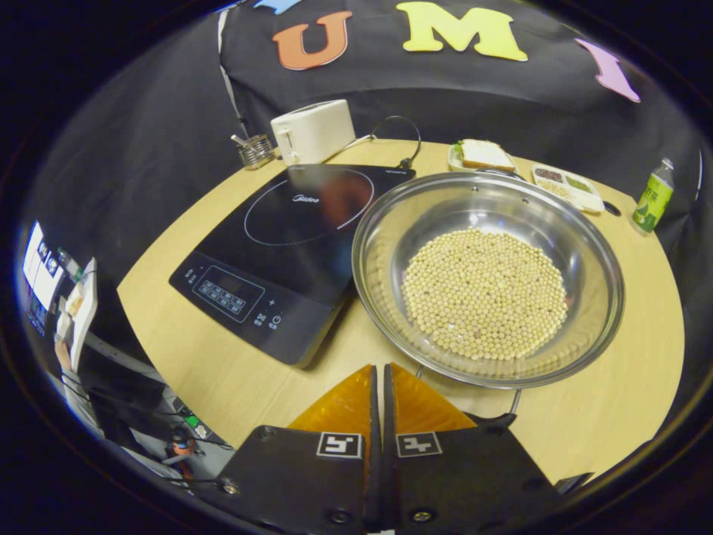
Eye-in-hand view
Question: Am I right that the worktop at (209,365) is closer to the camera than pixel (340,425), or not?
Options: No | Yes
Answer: No

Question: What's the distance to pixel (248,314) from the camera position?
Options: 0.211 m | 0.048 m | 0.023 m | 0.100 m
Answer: 0.211 m

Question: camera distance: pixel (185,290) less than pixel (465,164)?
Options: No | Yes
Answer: Yes

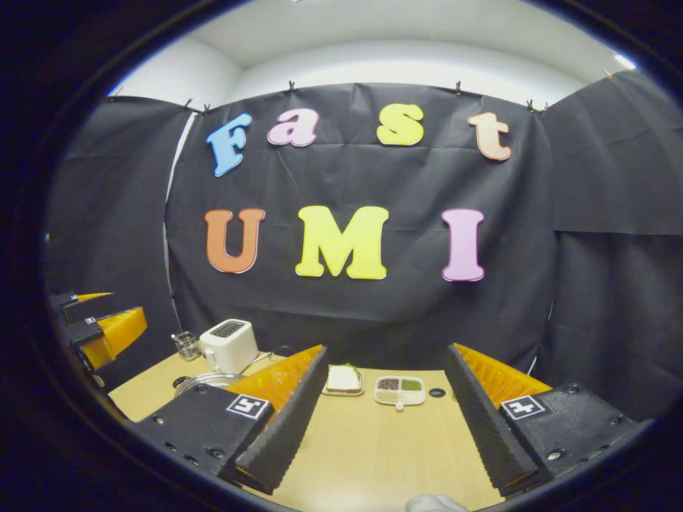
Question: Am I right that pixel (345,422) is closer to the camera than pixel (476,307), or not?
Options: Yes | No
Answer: Yes

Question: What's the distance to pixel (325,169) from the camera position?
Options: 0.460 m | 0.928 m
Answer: 0.928 m

